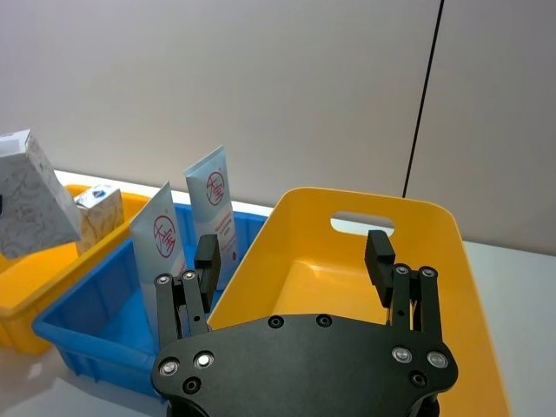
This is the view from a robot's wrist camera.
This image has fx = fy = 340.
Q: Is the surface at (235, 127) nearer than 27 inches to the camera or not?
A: yes
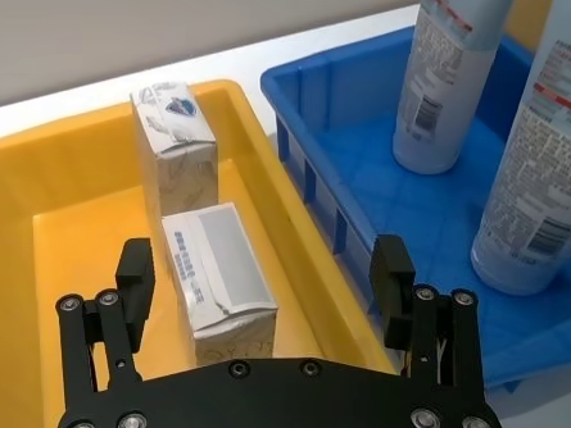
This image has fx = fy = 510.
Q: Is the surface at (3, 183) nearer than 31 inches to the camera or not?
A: yes
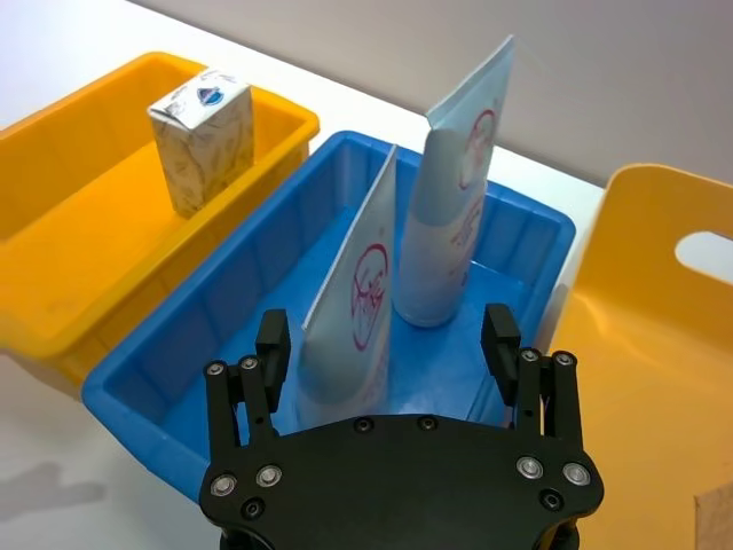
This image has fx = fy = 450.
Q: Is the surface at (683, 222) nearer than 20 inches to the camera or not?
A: yes
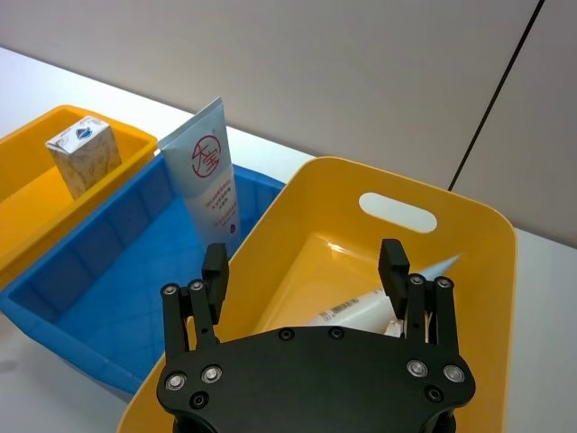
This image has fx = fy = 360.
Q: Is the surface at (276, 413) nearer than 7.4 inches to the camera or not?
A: yes
